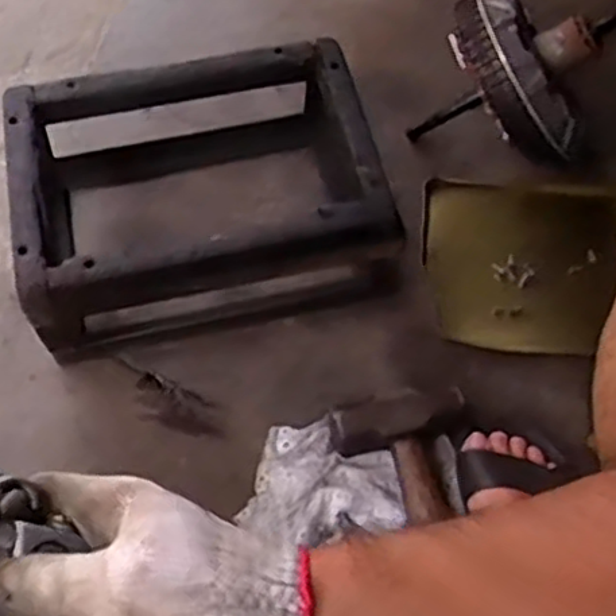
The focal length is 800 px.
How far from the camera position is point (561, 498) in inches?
13.57

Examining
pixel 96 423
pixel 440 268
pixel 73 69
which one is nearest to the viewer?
pixel 96 423

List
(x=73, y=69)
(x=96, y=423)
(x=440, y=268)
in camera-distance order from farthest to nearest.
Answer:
(x=73, y=69) > (x=440, y=268) > (x=96, y=423)

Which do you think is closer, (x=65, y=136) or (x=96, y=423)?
(x=96, y=423)

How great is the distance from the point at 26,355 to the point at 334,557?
1.990 ft

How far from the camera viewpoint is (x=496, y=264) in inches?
36.25

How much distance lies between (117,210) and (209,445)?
1.046ft

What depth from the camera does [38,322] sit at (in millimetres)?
728

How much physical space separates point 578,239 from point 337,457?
404 millimetres

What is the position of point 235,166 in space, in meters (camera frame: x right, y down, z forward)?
(-0.089, -0.173, 0.961)

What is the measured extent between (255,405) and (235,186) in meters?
0.284

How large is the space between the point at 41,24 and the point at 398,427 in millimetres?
792

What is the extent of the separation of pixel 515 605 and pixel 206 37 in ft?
3.015

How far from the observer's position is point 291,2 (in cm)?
111.2

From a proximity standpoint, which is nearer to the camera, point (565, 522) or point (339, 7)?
point (565, 522)

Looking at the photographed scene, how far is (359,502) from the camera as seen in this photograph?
75.0 centimetres

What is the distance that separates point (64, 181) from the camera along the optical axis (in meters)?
0.941

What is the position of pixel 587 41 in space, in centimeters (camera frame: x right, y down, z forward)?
(30.9, -29.6, 88.0)

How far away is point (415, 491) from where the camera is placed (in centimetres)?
74.0

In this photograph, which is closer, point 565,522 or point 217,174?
point 565,522

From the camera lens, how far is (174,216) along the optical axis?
0.928 m

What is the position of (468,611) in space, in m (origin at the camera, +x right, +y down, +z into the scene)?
(0.062, 0.117, 0.319)

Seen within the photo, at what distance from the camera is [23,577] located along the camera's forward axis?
290 mm
